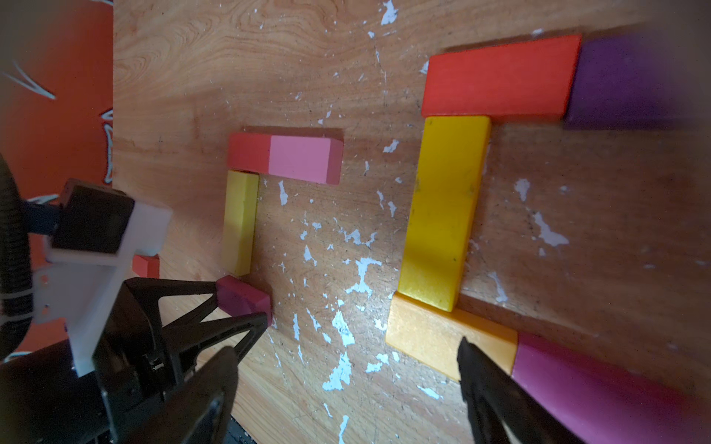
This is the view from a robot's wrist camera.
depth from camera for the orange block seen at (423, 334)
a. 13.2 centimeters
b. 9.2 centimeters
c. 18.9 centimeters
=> a
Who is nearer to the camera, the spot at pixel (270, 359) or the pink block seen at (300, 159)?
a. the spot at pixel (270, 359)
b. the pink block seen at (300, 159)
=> b
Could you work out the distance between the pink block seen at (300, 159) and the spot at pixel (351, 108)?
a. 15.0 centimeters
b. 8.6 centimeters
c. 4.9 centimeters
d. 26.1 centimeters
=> c
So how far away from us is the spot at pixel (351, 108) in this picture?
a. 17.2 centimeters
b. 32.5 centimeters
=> a
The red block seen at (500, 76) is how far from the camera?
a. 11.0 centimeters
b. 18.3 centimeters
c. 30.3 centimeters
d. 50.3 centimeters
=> a
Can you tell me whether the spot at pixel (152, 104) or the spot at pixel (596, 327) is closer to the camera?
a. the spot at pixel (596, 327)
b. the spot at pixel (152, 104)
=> a
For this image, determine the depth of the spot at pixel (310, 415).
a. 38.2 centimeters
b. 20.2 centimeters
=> b
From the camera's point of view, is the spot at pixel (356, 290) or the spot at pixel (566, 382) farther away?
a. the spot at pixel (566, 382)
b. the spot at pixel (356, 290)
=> b
